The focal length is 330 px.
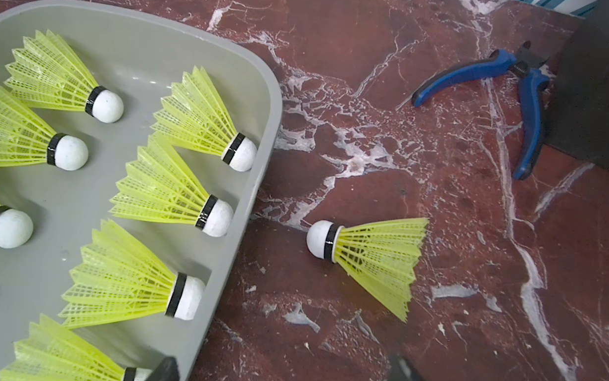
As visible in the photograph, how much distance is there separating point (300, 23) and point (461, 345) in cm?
31.8

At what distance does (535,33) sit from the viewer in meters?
0.382

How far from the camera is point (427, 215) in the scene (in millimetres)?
278

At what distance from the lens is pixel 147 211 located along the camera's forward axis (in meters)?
0.219

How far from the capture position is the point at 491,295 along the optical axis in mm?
256

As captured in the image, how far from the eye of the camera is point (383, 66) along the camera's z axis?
0.345 meters

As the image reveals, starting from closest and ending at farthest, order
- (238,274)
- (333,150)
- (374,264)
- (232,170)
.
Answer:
1. (374,264)
2. (238,274)
3. (232,170)
4. (333,150)

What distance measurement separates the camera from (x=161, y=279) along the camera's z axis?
0.679 ft

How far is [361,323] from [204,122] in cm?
17.7

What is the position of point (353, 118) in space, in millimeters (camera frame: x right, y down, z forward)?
(45, -63, 314)

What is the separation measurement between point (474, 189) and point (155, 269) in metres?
0.257

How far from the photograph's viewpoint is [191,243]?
24.6cm

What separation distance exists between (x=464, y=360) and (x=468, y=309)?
0.107 ft

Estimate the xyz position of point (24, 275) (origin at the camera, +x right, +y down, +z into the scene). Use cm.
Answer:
(-20.4, 5.7, 22.9)

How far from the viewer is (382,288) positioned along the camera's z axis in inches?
8.23

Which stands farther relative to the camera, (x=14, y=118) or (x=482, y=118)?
(x=482, y=118)

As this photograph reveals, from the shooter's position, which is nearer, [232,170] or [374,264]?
[374,264]
